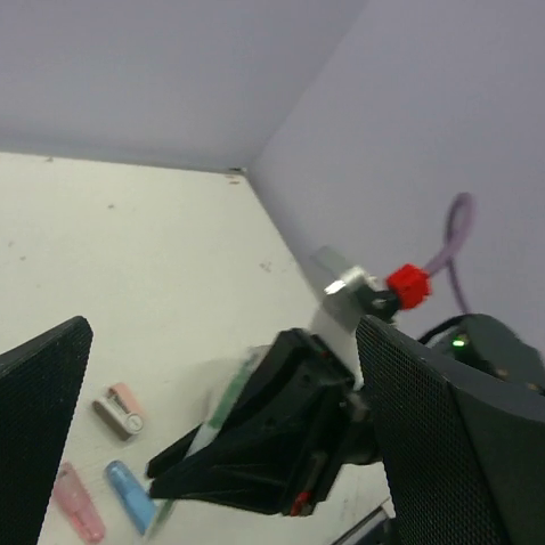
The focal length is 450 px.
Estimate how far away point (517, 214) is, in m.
0.672
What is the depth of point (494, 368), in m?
0.245
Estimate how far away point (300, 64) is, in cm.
87.3
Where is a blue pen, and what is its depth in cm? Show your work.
Location: (138, 504)
Edges: (112, 463), (150, 522)
Span in pixels = √((150 - 112)² + (522 - 463)²) = 70 px
Actual span ≈ 7.4 cm
Distance = focal length × actual span / span in pixels = 450 × 7.4 / 70 = 47.6 cm
